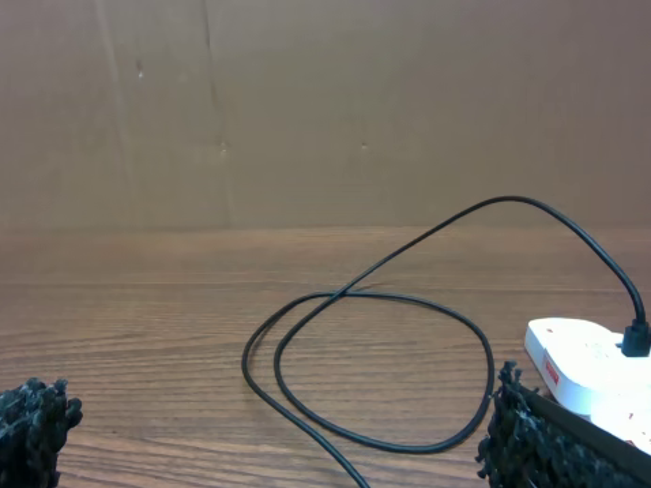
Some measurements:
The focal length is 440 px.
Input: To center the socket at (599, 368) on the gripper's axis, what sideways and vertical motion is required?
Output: It's 7.8 inches to the right and 4.5 inches down.
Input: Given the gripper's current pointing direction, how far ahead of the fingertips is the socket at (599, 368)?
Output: 5.8 inches or so.
